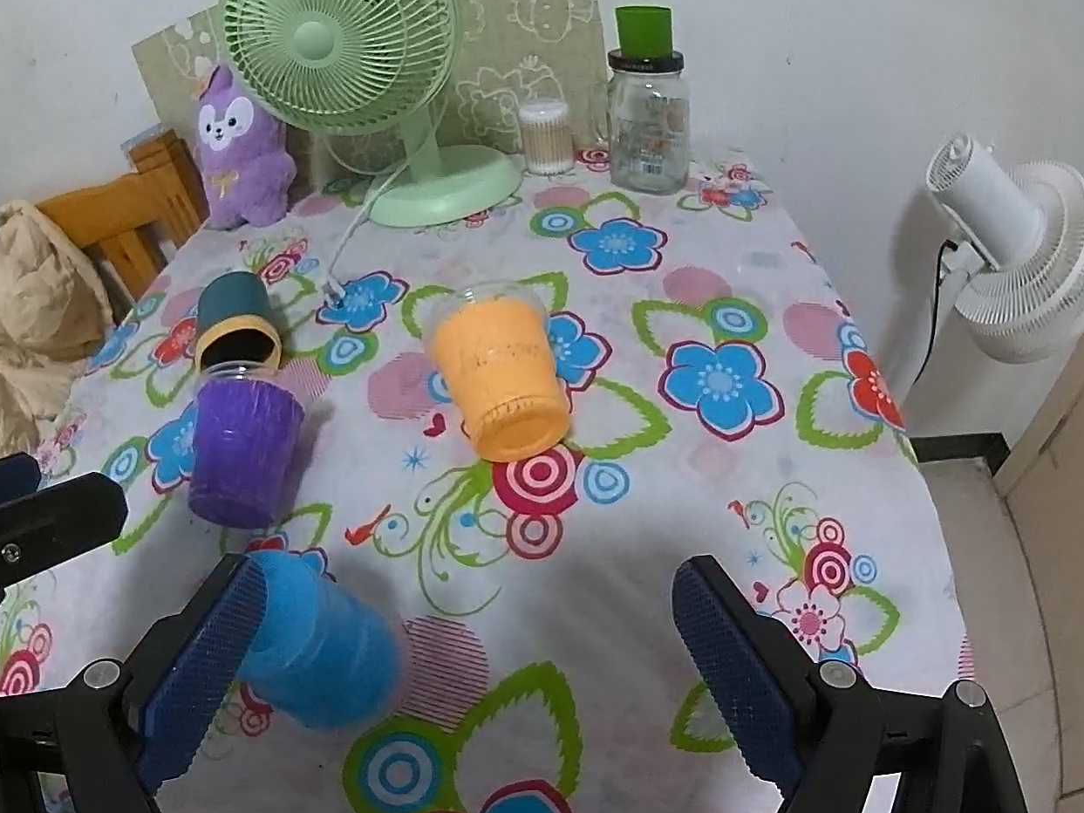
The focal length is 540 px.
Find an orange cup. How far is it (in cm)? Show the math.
Location: (488, 345)
Edge pixels: (450, 394), (549, 348)
Apparent size = √((549 − 450)² + (394 − 348)²) = 109 px
Actual size ≈ 5.9 cm
Depth = focal length × actual size / apparent size = 540 × 5.9 / 109 = 29.2 cm
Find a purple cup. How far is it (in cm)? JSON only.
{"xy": [246, 416], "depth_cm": 28.2}
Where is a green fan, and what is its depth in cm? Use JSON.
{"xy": [338, 10], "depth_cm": 31.7}
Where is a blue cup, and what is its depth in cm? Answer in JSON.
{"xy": [323, 656], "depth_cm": 17.3}
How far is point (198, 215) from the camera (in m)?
0.661
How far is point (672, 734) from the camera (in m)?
0.188
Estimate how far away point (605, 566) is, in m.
0.248
